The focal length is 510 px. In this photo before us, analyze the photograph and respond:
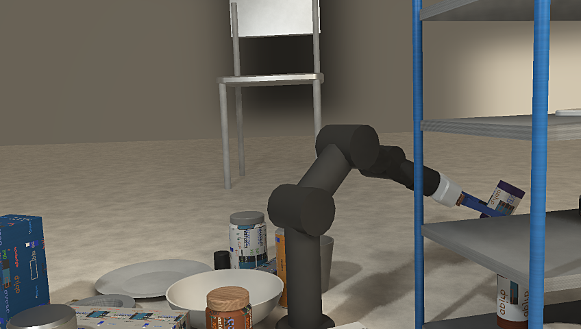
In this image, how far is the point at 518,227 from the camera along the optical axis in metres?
0.703

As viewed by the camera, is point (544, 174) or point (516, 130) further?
point (516, 130)

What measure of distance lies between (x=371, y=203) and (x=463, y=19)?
3.471ft

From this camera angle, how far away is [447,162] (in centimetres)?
272.3

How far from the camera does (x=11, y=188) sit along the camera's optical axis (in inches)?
92.95

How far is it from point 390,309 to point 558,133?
457 mm

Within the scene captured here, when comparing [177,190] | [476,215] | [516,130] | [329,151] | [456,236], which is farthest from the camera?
[177,190]

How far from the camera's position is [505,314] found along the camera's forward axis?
2.384 feet

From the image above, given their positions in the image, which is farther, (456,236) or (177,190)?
(177,190)

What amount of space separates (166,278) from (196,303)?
0.193m

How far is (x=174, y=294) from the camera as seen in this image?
833 mm

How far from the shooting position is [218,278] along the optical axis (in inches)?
35.55

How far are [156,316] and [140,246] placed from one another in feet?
2.070

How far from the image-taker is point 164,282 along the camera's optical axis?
100.8 cm

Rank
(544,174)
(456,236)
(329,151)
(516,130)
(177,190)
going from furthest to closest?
(177,190) > (329,151) > (456,236) > (516,130) > (544,174)

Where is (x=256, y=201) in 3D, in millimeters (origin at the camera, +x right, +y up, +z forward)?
(-122, -132, 1836)

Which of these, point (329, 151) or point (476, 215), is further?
point (476, 215)

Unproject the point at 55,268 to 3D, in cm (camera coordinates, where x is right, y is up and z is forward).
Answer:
(-52.3, -23.1, 114.0)

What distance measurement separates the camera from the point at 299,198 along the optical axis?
67.4cm

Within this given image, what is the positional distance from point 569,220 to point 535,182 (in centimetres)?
30.0

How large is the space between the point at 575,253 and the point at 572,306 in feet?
0.899

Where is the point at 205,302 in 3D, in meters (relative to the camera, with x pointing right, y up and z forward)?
(-0.145, -0.235, 0.871)

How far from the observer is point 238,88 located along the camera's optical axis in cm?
243.7
